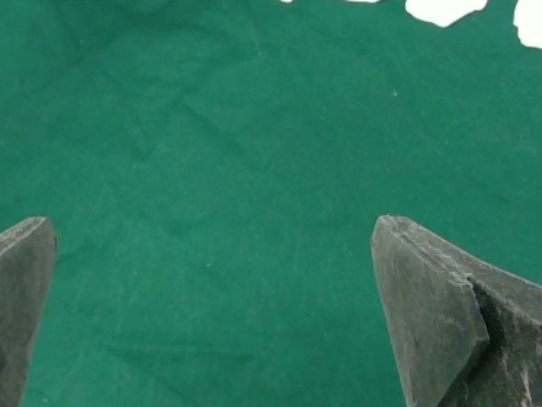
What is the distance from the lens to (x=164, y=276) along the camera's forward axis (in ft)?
1.29

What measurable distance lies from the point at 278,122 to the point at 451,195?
121mm

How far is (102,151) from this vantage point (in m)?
0.43

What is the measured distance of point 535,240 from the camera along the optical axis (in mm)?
330

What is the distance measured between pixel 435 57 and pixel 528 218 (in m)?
0.11

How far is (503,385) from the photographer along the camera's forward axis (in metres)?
0.09

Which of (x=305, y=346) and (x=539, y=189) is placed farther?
(x=305, y=346)

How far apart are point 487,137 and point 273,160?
13.3 centimetres

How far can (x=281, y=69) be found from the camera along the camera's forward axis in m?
0.39

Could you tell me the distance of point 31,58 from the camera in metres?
0.46

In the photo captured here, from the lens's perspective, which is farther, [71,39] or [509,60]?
[71,39]

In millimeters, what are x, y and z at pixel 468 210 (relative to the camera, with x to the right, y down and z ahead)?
(116, 3, 343)

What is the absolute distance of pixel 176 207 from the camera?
15.77 inches

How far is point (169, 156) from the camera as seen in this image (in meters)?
0.41

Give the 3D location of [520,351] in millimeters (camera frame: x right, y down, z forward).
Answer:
(33, 19, 79)

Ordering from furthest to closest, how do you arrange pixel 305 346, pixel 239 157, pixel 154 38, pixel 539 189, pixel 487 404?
pixel 154 38 > pixel 239 157 > pixel 305 346 > pixel 539 189 > pixel 487 404

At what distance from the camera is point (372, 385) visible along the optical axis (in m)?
0.34

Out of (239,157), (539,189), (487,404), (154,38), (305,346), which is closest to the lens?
(487,404)

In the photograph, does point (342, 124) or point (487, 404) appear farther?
point (342, 124)

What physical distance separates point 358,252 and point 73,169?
0.23 meters

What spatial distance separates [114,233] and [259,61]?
16.2cm

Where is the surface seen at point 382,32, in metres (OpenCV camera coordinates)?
(0.074, -0.113, 0.376)

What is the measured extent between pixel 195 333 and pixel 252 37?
0.21m
